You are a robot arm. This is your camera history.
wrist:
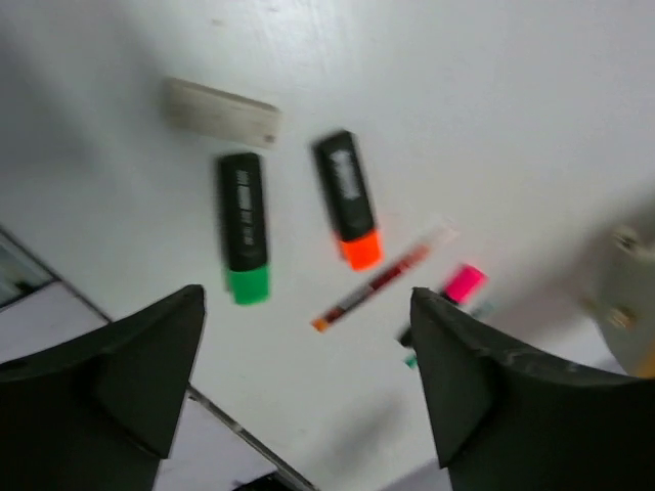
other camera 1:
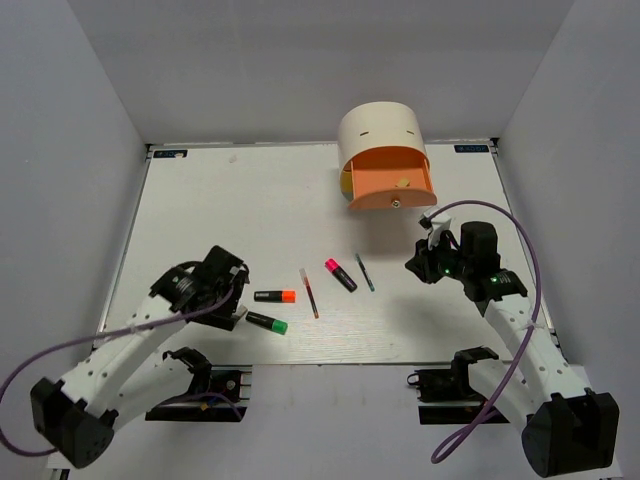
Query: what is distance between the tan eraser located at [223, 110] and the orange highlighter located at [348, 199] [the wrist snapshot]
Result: approximately 9.3 centimeters
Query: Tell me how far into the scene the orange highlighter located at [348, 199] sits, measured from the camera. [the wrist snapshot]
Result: approximately 24.9 centimeters
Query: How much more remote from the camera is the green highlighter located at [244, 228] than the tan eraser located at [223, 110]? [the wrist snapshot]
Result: approximately 4.1 centimeters
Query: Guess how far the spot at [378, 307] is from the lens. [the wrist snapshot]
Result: approximately 36.0 centimeters
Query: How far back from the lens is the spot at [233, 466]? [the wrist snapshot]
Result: approximately 44.7 centimeters
